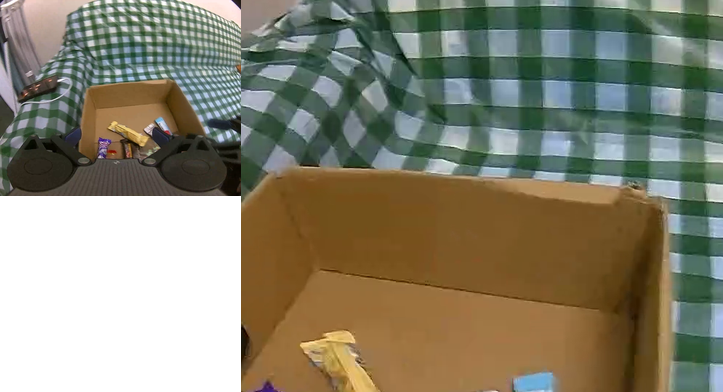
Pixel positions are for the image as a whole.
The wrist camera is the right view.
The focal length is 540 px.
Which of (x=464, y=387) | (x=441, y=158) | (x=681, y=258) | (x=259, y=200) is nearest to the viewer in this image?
(x=464, y=387)

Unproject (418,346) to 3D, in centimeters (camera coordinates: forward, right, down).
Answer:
(36.9, -4.5, 10.5)

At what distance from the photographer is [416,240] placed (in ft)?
1.298

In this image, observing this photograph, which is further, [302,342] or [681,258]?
[681,258]

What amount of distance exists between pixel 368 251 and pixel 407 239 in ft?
0.130

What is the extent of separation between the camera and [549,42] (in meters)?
0.587

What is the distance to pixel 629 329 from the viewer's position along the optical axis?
14.09 inches

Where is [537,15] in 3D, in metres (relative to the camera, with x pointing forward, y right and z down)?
(0.580, 0.061, -0.203)

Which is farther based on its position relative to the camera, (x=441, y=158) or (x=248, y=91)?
(x=441, y=158)

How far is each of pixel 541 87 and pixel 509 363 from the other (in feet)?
1.163

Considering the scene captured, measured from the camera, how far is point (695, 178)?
1.780ft

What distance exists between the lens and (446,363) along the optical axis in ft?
1.161

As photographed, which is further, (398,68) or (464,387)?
(398,68)

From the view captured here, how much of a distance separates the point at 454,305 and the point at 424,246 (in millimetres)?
49

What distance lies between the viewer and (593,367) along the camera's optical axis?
0.336 metres

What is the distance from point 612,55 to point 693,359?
0.342 m

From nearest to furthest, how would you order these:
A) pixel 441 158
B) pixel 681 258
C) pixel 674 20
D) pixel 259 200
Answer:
pixel 259 200
pixel 681 258
pixel 674 20
pixel 441 158

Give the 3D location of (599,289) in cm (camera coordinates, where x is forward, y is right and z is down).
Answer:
(36.6, 8.1, 6.3)

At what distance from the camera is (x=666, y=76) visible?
55.7cm

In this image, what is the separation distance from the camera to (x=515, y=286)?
15.35 inches

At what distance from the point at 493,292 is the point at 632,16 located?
339mm

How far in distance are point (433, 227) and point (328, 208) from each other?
8.4 cm

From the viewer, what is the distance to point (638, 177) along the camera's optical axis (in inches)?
22.05
